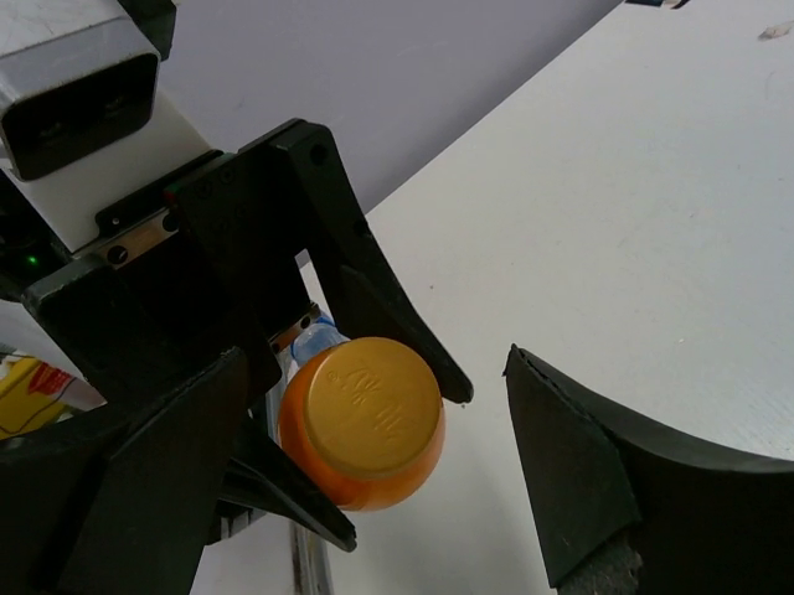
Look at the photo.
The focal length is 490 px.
<question>What's the fingertip-to-target distance if the target is the orange bottle at 362,409 (millimeters)? Digits only.</question>
<answer>19</answer>
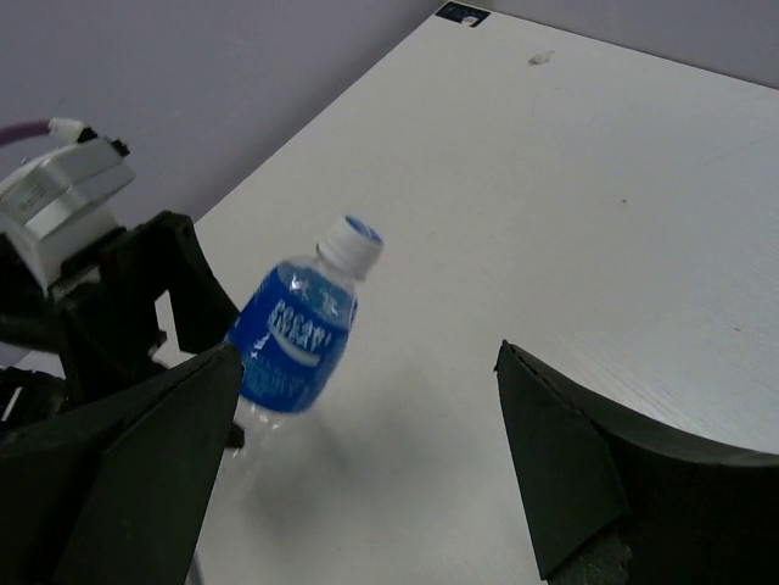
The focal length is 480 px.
<question>What's the fingertip-to-target distance if the target is the white cap at 349,246 (millimeters)? Digits only.</question>
<answer>113</answer>
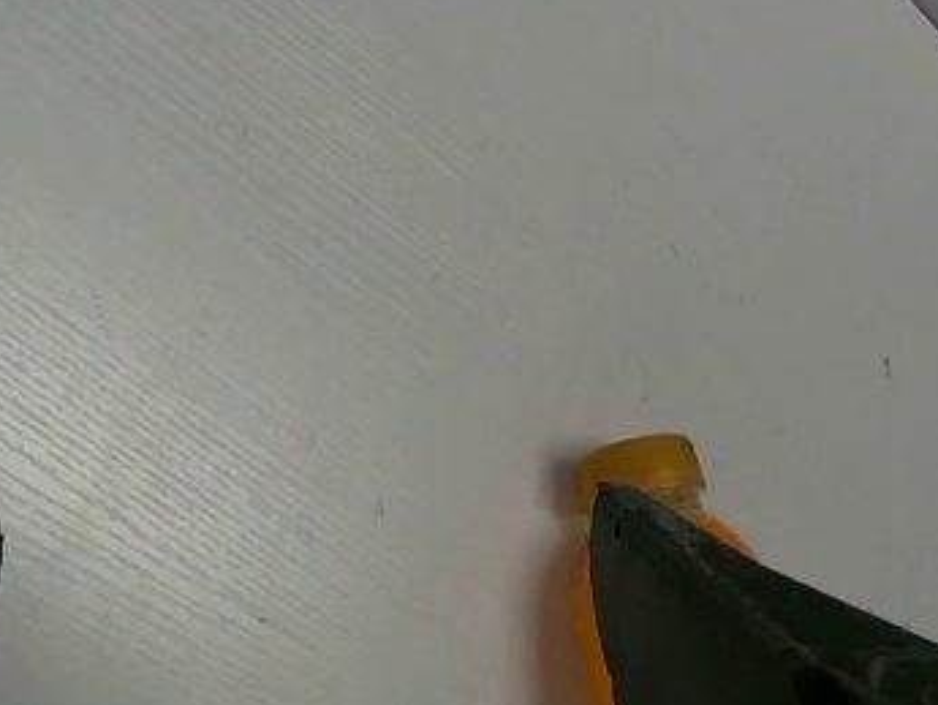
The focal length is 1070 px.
<question>What's the fingertip-to-target distance if the target is the orange bottle at 659,464 (millimeters)? Digits only.</question>
<answer>227</answer>
